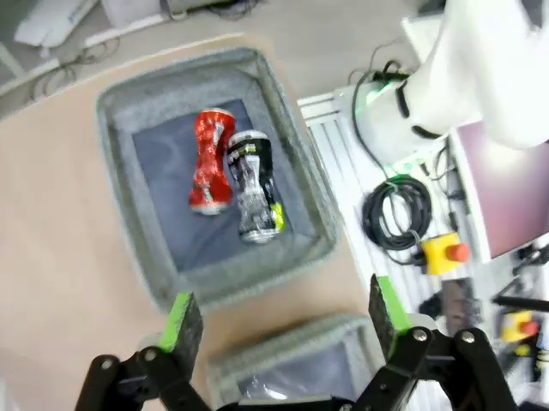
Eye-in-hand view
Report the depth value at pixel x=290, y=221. 41.4 cm.
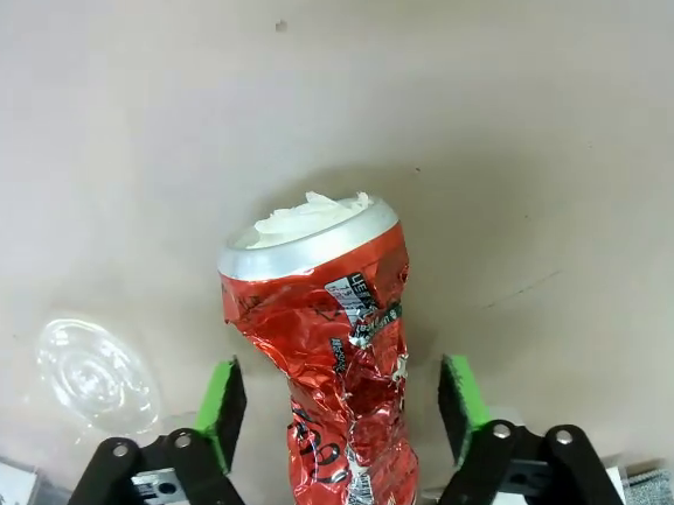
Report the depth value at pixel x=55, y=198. 14.6 cm.
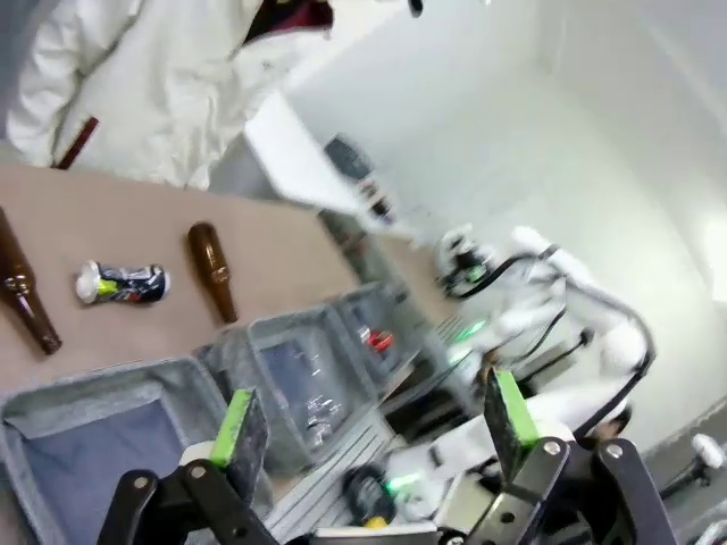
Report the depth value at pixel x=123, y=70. 48.7 cm.
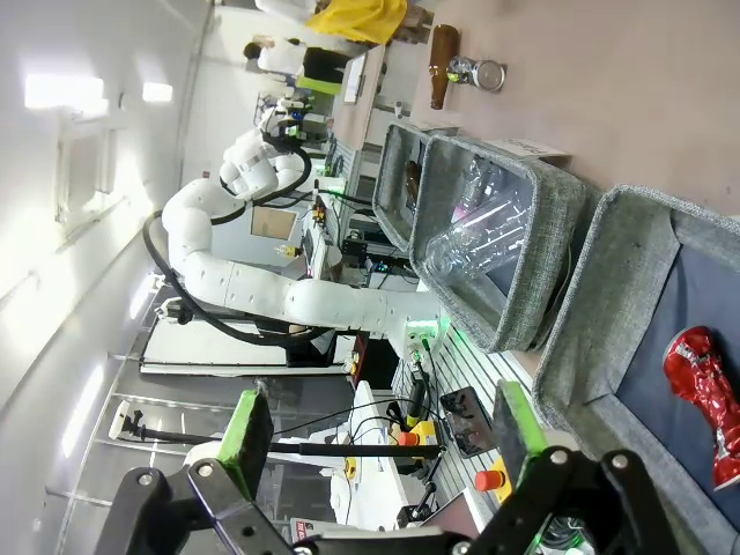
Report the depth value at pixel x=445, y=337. 100.2 cm.
